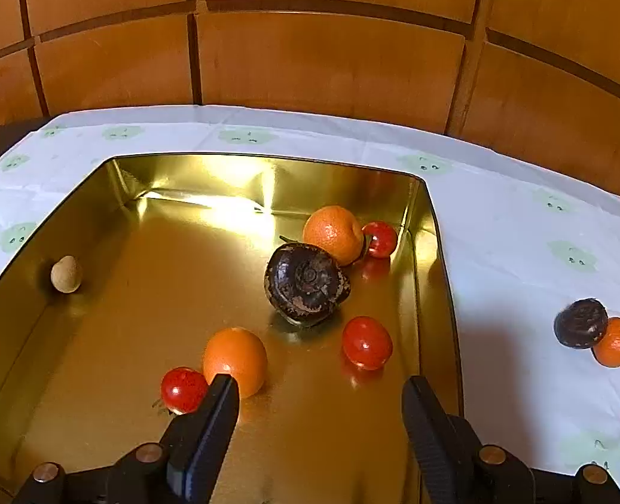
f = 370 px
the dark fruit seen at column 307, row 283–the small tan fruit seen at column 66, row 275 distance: 7.0 inches
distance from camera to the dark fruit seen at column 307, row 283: 8.5 inches
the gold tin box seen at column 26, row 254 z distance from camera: 8.1 inches
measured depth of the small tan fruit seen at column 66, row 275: 8.9 inches
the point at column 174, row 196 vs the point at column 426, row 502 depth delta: 6.7 inches
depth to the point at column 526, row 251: 12.0 inches
